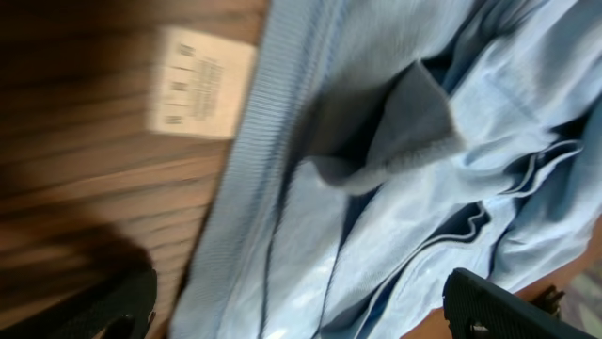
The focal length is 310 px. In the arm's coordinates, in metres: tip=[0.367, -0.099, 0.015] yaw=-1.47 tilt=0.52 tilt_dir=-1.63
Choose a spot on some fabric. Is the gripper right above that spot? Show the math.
Fabric: at (473, 113)
Going straight down, the gripper lands at: (266, 229)
Error right in the picture ≈ 0.078 m
Error up in the picture ≈ 0.039 m
Picture right, in the arm's axes = (cos(yaw), sin(yaw)) = (cos(-1.47), sin(-1.47)) = (0.101, -0.995)
Picture up, in the arm's axes = (-sin(yaw), cos(yaw)) = (0.995, 0.101)
Move = error right × picture right + error up × picture up = 0.078 × (0.101, -0.995) + 0.039 × (0.995, 0.101) = (0.047, -0.074) m
Target = tip + move = (0.367, -0.099) + (0.047, -0.074) = (0.414, -0.173) m
Distance to move = √(0.047² + (-0.074)²) = 0.088 m
Lined up (within 0.02 m)? 0.088 ≥ 0.02, so no
